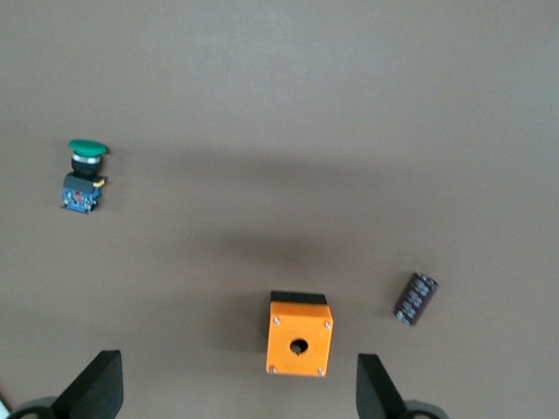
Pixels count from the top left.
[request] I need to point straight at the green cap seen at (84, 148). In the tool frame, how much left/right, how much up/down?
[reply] left by 18.9 centimeters, up by 10.3 centimeters
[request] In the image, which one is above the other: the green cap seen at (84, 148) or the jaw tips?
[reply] the green cap seen at (84, 148)
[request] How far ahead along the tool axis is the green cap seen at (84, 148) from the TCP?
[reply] about 28.8 centimeters
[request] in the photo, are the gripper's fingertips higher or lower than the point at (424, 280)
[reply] lower
